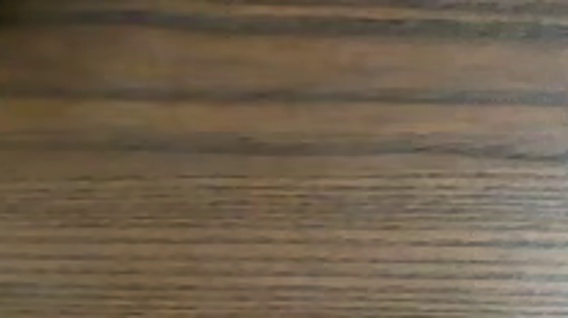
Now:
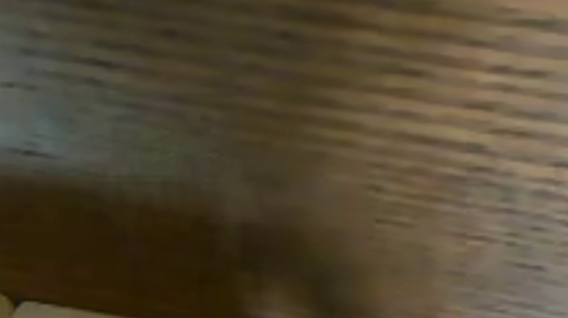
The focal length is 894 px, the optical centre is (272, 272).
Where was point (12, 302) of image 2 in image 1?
out of view
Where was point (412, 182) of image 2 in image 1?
out of view
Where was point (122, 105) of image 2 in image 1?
out of view
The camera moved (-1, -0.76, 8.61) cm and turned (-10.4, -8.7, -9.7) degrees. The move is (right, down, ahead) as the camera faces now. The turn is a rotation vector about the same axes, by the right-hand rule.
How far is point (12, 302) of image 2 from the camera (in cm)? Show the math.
In image 1: out of view, so can't triangulate
Estimated depth ≈ 10.6 cm
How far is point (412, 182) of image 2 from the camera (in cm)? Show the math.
In image 1: out of view, so can't triangulate
Estimated depth ≈ 8.0 cm
